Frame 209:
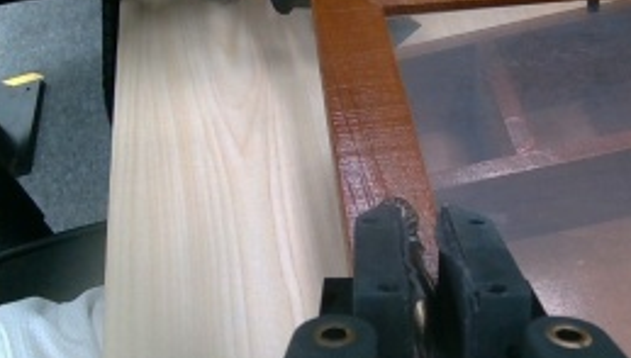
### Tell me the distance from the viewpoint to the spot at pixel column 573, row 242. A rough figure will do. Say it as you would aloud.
Sixteen centimetres

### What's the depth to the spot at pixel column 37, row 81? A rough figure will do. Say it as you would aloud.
One hundred forty-two centimetres

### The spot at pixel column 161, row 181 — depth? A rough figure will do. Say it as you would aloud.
Twenty-seven centimetres

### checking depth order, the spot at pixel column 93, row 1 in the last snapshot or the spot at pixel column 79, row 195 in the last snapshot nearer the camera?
The spot at pixel column 79, row 195 in the last snapshot

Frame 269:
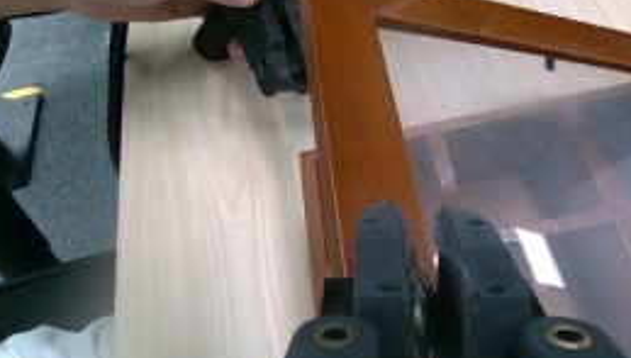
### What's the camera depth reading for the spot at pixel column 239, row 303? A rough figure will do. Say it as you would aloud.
Twenty-eight centimetres

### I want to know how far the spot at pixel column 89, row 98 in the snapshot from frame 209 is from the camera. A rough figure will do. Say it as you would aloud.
One hundred thirty-six centimetres

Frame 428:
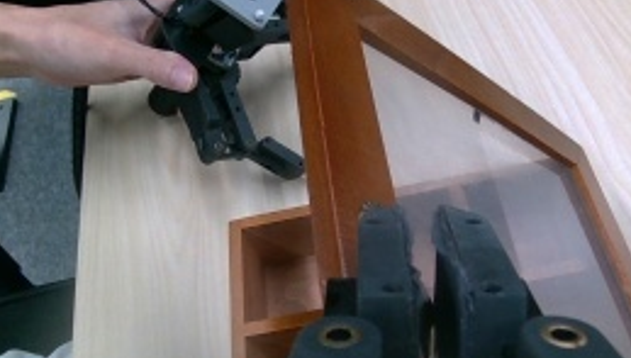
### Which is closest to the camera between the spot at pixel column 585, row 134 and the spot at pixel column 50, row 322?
The spot at pixel column 585, row 134

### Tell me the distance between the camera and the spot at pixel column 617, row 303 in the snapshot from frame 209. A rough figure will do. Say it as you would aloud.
Fourteen centimetres

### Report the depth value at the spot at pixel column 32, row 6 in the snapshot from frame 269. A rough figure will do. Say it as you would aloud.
Thirty-four centimetres

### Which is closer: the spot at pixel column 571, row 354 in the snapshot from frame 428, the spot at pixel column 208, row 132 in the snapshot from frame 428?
The spot at pixel column 571, row 354 in the snapshot from frame 428

